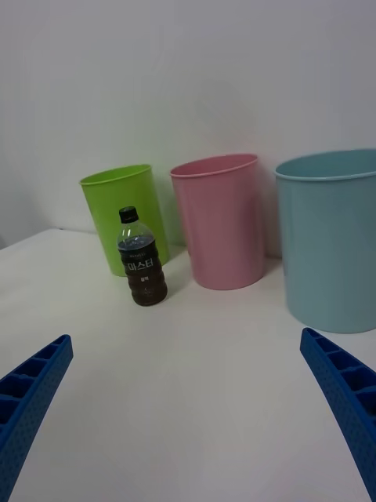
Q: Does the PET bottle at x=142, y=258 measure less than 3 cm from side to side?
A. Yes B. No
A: B
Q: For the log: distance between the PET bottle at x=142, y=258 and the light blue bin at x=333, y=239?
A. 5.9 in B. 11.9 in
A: B
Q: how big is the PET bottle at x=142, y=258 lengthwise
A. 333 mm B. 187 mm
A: B
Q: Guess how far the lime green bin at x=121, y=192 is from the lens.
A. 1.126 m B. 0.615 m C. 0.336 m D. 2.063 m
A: B
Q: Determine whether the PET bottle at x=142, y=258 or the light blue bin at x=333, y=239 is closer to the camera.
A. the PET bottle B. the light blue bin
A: B
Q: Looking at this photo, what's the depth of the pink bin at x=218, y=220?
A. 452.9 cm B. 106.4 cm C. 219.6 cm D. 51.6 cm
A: D
